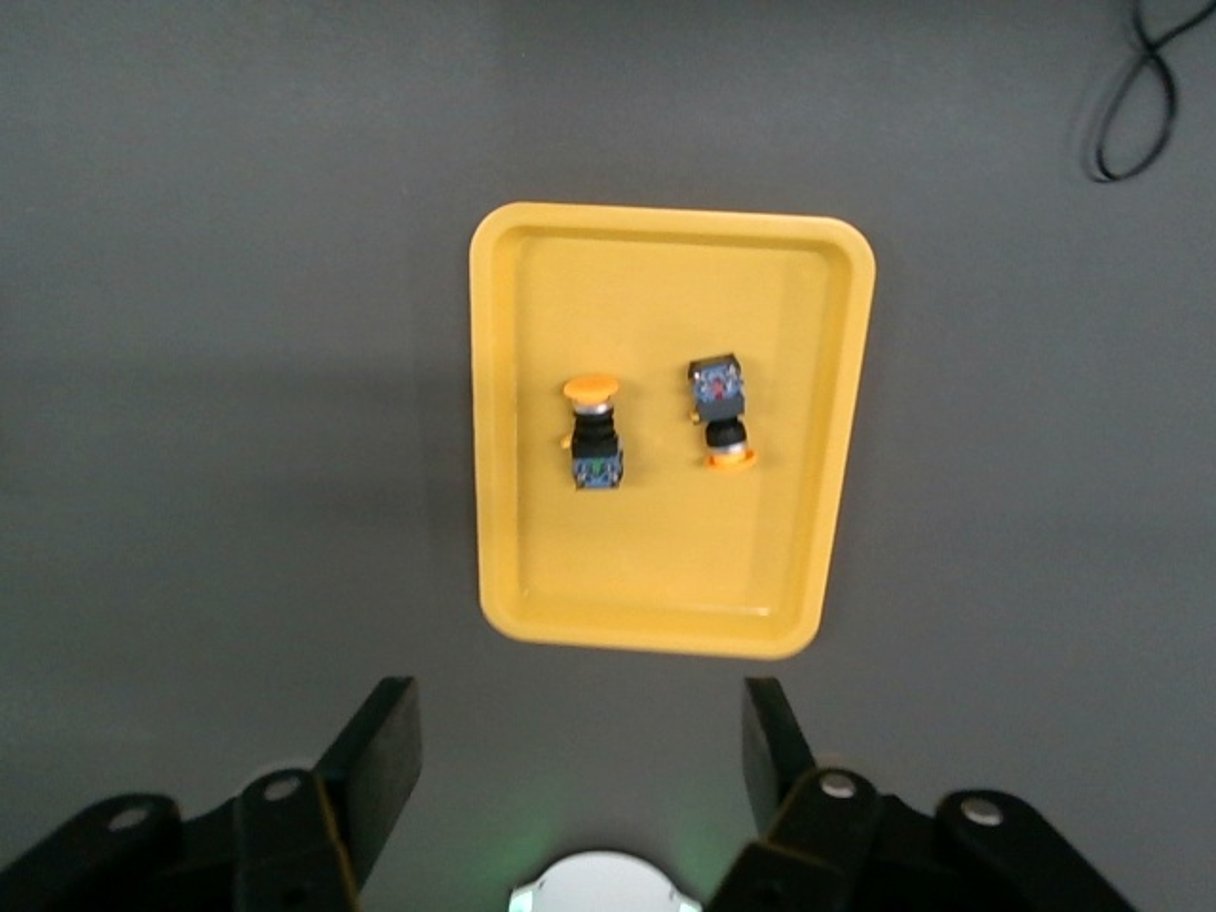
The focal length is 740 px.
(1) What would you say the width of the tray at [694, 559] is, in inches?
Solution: 10.4 in
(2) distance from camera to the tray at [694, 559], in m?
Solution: 0.586 m
